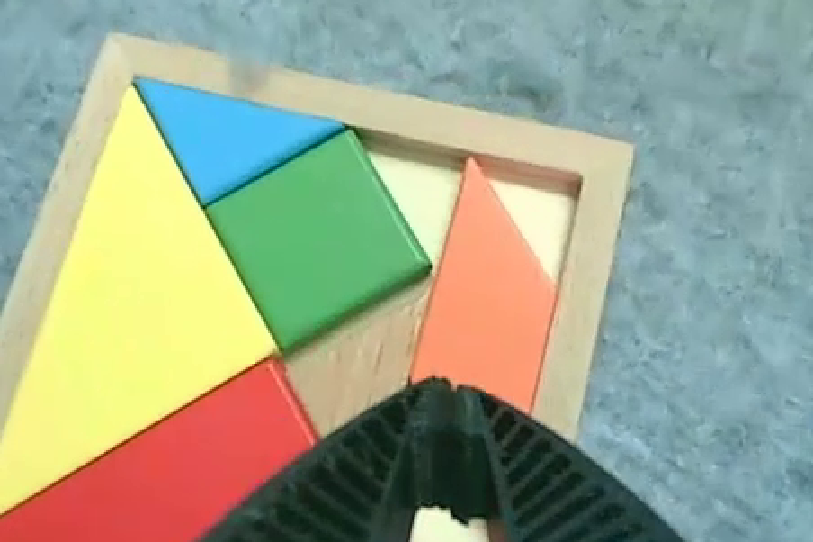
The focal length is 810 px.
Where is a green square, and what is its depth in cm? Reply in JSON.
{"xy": [319, 243], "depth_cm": 16.8}
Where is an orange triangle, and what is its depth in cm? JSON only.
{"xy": [482, 337], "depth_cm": 16.5}
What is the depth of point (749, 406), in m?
0.171
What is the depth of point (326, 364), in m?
0.163
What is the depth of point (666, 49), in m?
0.190
